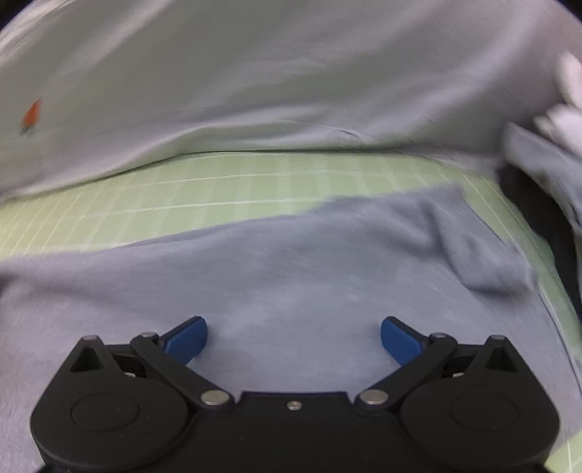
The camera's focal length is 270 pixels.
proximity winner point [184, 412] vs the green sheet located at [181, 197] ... point [184, 412]
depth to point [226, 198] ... 26.1 centimetres
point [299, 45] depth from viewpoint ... 19.9 centimetres
